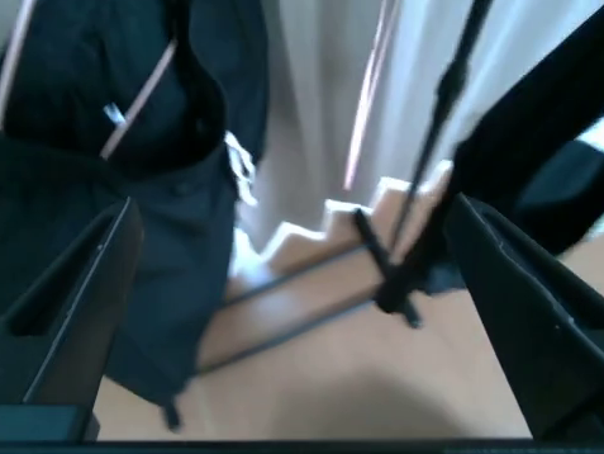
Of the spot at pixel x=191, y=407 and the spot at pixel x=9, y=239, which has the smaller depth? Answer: spot at pixel x=9, y=239
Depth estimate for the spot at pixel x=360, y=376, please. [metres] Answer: 1.20
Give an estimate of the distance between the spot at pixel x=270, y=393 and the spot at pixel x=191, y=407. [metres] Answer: 0.24
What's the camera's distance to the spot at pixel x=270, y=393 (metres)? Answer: 1.20
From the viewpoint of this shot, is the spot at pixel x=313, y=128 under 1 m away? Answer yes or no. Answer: Yes
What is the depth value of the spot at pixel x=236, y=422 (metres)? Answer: 1.18
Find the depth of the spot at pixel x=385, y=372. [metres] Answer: 1.20
